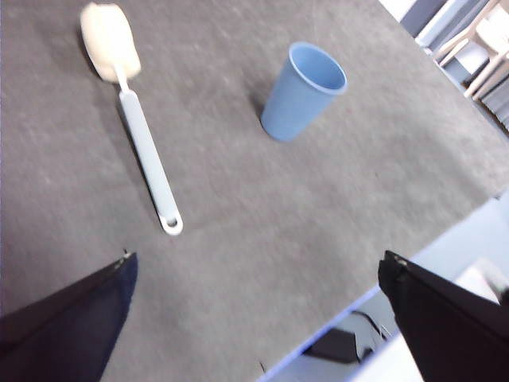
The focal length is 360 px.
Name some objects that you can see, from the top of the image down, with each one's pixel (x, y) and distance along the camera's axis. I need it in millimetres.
sponge brush: [107, 37]; 402 mm
blue plastic cup: [309, 79]; 499 mm

